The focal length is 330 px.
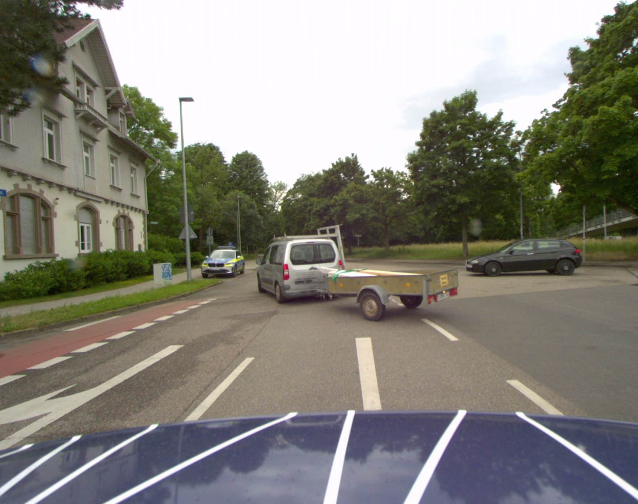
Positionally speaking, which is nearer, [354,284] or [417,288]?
[417,288]

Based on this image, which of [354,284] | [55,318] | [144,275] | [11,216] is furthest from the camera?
[144,275]

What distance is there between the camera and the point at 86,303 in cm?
1183

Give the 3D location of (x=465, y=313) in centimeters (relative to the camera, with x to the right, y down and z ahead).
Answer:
(327, 136, 696)

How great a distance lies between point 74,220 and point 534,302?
66.9 ft

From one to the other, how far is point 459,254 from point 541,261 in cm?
1544

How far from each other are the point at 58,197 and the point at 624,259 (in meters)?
29.2

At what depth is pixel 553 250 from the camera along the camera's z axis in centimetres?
1236

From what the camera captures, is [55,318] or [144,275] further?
[144,275]

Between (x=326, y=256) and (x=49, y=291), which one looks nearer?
(x=326, y=256)

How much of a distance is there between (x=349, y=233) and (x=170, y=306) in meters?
35.5

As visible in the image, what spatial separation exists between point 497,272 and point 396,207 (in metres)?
19.5

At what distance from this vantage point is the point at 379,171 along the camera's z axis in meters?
32.6

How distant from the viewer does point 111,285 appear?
1657 cm

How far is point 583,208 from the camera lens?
1860 centimetres

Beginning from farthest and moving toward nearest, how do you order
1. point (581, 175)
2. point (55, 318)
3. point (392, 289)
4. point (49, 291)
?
point (581, 175)
point (49, 291)
point (55, 318)
point (392, 289)

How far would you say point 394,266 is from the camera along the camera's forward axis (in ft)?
75.7

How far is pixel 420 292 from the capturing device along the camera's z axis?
565 centimetres

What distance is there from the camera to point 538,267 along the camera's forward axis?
38.0 ft

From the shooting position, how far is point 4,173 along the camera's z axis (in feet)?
44.2

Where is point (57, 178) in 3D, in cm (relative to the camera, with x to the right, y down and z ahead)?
(-1181, -340, 1636)

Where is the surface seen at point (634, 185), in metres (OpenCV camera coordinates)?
(16.15, -3.35, 15.04)

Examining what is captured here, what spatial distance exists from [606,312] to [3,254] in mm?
18772
